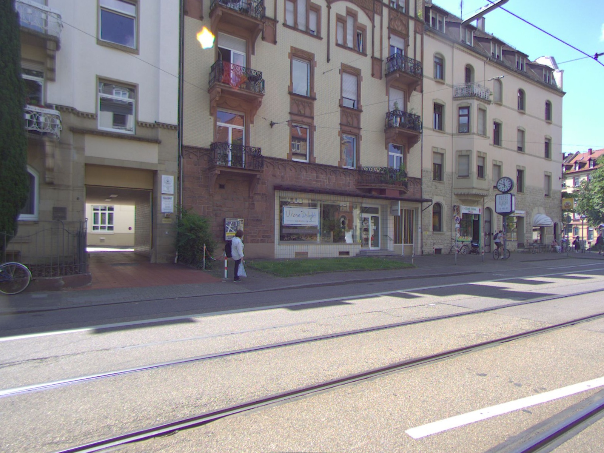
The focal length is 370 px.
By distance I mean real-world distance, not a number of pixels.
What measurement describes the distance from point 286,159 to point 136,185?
24.5 ft

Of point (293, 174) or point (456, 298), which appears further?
point (293, 174)

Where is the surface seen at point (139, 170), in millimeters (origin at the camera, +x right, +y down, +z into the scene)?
(-7164, -2354, 16374)

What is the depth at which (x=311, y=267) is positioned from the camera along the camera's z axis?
537 inches

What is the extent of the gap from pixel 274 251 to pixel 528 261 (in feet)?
51.3

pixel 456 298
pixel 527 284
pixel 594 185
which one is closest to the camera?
pixel 456 298

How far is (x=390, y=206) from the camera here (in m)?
23.7

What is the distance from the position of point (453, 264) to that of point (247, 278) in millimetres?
11634

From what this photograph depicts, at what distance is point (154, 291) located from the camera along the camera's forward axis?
9.17 meters

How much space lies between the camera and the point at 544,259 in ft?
81.2

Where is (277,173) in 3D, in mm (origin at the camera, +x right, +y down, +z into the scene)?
(-1294, -2650, 19453)

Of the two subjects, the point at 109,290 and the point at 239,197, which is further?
the point at 239,197

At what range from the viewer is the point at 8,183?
29.6ft

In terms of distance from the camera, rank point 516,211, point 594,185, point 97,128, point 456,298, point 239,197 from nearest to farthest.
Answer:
1. point 456,298
2. point 97,128
3. point 239,197
4. point 516,211
5. point 594,185

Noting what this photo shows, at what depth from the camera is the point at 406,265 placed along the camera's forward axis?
54.9ft

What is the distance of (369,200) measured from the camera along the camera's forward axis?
23.1 m

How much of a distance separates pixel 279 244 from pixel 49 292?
11.9 metres

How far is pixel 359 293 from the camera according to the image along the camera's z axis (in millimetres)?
9474

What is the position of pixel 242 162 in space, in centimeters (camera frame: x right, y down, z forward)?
(-292, -307, 1844)

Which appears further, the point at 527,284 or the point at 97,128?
the point at 97,128

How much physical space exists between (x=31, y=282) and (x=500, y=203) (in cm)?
2433

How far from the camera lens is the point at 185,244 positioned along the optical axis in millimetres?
15160

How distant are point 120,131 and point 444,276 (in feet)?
46.1
